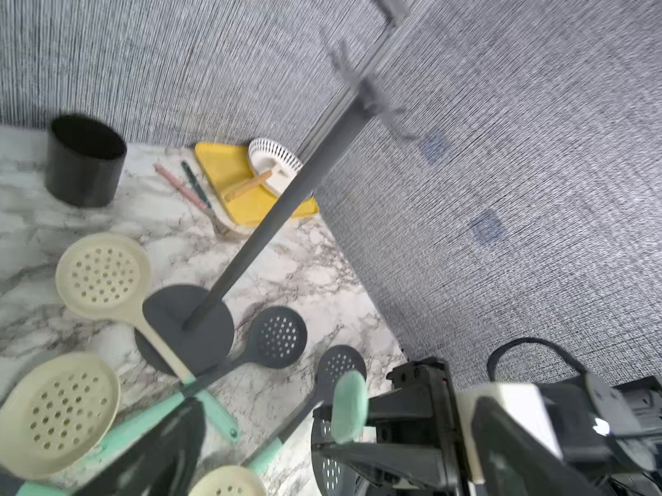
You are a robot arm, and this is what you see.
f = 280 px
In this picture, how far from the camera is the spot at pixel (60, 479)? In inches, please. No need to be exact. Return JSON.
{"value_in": 10}
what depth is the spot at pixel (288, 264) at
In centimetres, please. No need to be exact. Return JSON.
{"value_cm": 63}
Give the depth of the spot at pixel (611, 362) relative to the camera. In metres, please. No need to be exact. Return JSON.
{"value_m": 0.56}
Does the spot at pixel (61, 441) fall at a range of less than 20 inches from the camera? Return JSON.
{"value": true}
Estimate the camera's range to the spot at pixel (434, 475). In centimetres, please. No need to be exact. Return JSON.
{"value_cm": 15}
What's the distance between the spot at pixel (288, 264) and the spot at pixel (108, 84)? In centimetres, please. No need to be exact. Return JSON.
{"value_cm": 43}
